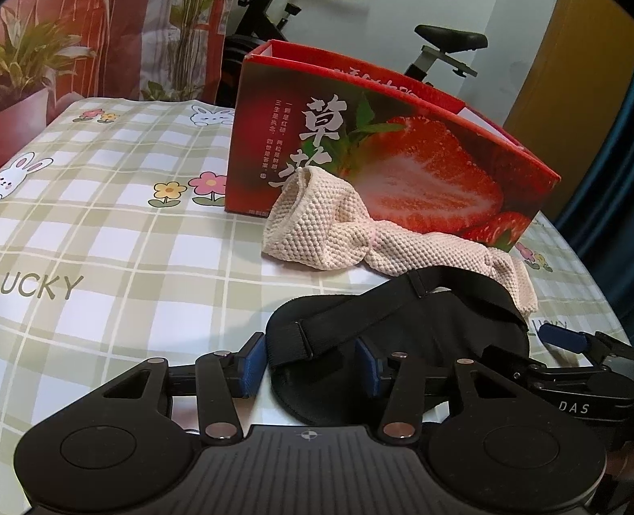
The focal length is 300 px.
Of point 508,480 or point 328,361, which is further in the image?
point 328,361

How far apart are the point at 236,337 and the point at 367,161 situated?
15.1 cm

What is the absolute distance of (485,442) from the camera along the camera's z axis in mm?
49

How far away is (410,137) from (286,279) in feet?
0.445

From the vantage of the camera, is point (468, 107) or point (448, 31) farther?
point (448, 31)

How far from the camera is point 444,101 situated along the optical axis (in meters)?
0.376

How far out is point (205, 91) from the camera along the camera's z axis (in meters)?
0.792

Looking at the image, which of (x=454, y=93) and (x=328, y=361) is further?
(x=454, y=93)

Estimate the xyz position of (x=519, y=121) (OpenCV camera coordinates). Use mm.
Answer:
(516, -352, 587)

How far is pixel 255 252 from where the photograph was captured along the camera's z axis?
0.709 ft

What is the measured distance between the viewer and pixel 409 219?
0.255 metres

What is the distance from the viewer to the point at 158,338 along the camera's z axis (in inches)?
5.83

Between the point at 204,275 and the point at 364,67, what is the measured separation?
13.32 inches

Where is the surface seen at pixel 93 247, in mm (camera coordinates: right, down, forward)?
(-161, -9, 175)

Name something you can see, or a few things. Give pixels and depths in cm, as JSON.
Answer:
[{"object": "tablecloth", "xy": [93, 238], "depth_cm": 17.9}, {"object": "black eye mask", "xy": [396, 332], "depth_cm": 18.7}, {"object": "pink knitted cloth", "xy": [339, 231], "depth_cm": 21.6}, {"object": "red strawberry box", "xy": [396, 158], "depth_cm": 21.1}]

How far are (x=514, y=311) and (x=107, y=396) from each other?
10.99 inches

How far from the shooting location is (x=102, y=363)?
0.126 m

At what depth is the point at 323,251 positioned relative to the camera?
203 millimetres
